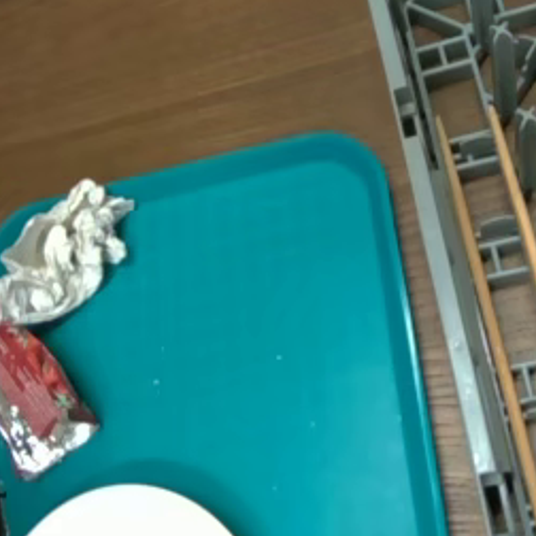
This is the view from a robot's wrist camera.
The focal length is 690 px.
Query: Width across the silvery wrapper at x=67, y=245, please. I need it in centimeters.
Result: 6.6 cm
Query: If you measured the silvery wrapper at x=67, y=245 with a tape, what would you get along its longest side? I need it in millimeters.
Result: 105 mm
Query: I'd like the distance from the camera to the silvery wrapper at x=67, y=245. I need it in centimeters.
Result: 46.3 cm
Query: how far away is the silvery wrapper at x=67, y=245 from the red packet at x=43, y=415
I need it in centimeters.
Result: 11.2 cm
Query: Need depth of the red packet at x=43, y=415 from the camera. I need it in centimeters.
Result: 42.7 cm
